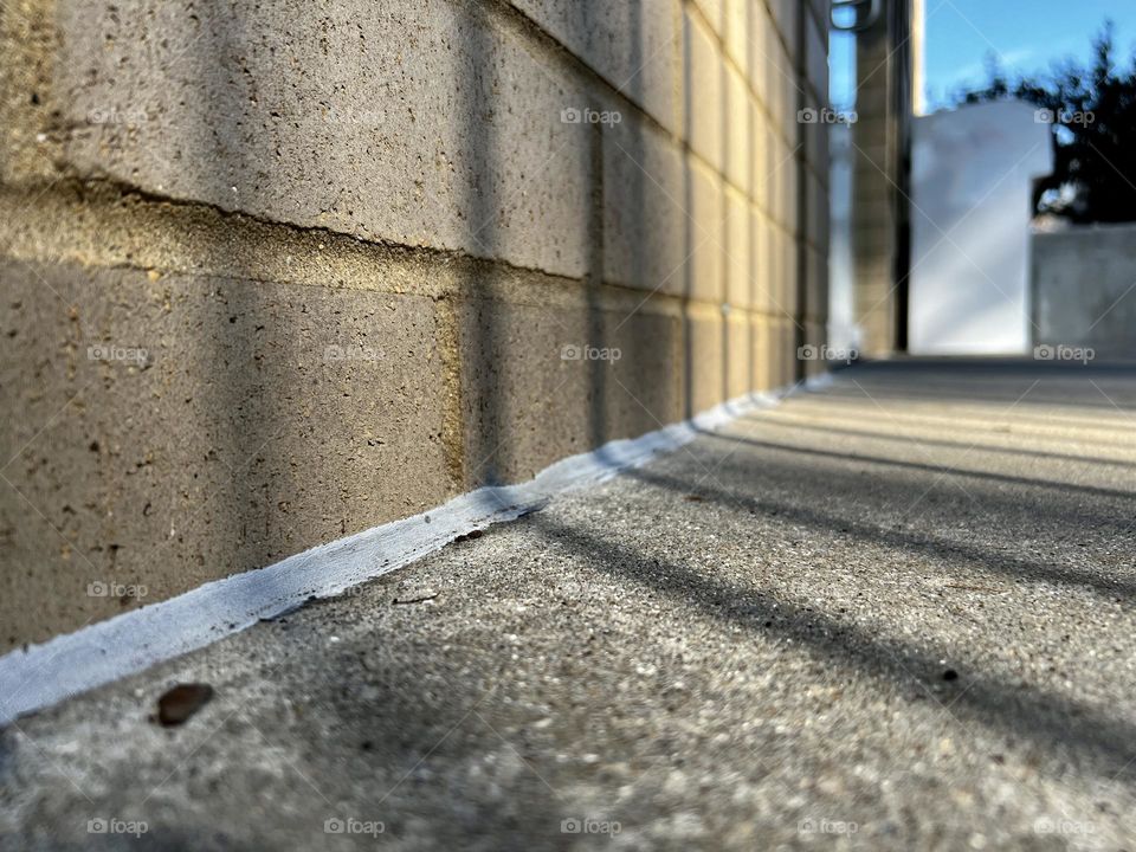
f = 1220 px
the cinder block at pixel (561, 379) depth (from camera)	1083 mm
